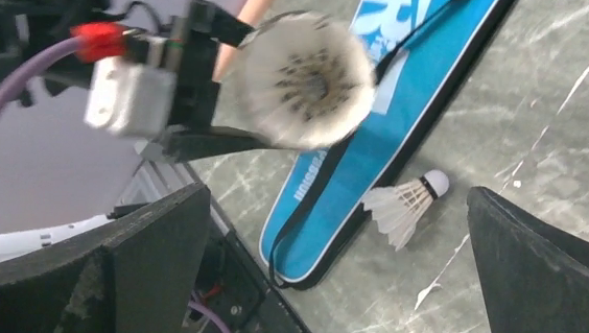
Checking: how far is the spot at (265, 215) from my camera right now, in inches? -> 23.9 inches from the camera.
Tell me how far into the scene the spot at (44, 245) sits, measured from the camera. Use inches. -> About 18.7 inches from the camera.
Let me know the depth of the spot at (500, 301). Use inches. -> It's 4.4 inches away.
